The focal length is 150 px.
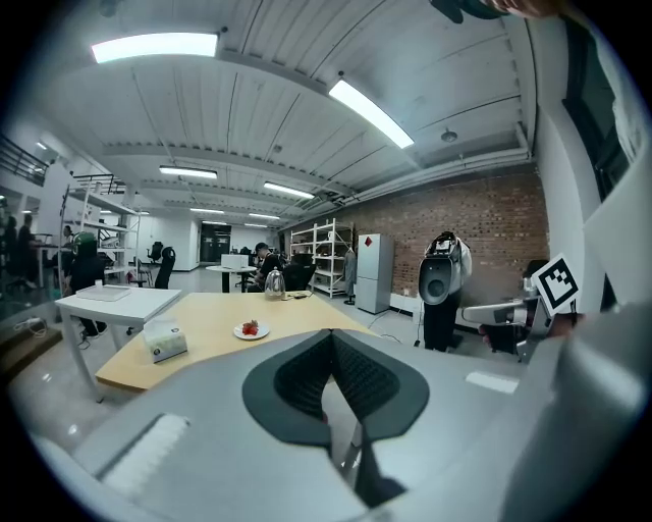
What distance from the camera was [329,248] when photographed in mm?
4569

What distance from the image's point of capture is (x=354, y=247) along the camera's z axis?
394.2 centimetres

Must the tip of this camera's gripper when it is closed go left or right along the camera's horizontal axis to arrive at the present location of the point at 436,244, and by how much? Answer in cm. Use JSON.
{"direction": "right", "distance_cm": 112.0}

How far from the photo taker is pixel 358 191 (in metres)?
3.924

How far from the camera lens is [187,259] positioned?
4663 mm

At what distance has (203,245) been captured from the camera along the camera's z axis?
4.886 metres

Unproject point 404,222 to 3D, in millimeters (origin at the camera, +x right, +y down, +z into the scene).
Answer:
(1534, -680, 2865)

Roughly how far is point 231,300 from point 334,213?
417.1cm

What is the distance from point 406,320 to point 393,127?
9.431ft

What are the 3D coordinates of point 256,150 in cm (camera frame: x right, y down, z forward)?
(-127.4, -187.4, 224.4)

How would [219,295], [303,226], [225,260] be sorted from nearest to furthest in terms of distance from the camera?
[219,295] < [225,260] < [303,226]

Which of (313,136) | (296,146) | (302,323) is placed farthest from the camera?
(296,146)

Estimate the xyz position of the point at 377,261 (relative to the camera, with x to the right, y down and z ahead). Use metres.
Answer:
(0.879, 0.089, 2.688)

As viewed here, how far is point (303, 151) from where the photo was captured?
2.365 m

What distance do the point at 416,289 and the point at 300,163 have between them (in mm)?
3316

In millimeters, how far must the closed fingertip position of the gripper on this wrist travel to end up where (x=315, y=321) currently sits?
711

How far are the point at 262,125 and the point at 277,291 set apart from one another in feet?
7.506

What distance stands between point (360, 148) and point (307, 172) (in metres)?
1.326

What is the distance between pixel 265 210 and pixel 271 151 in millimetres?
3234

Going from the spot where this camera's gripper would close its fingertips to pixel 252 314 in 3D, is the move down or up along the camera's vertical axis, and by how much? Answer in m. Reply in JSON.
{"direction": "down", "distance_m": 0.263}

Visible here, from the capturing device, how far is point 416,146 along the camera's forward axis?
1.969 meters

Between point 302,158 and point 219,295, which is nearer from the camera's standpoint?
point 219,295

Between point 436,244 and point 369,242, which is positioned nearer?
point 436,244

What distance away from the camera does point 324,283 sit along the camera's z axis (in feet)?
15.395

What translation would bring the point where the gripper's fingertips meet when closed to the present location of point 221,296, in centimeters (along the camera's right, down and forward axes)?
(-79.7, 24.0, 87.2)

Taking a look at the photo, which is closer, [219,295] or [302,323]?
[302,323]

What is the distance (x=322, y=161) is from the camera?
2.685 m
